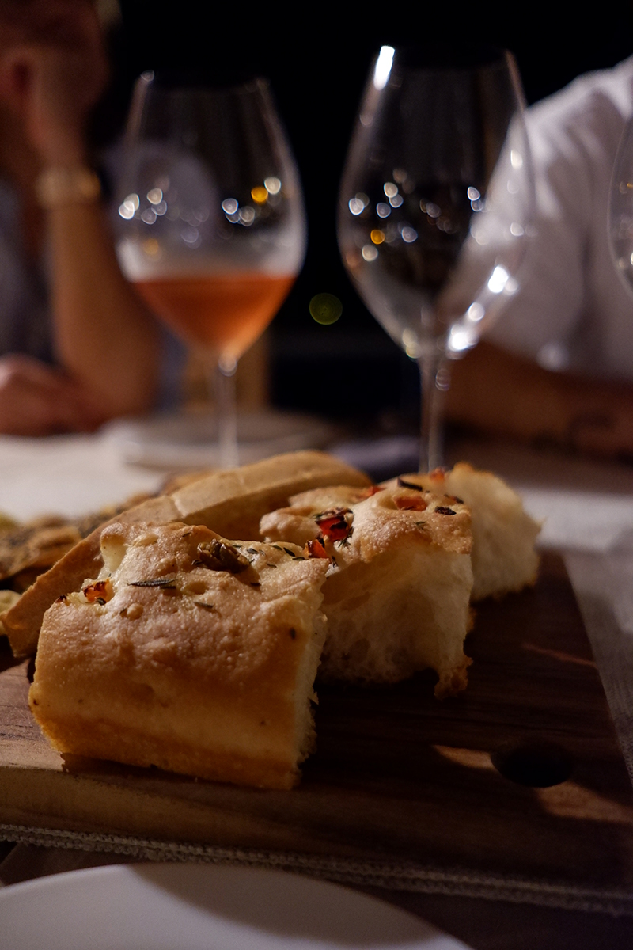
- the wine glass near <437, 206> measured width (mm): 90
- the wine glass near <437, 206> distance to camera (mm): 611
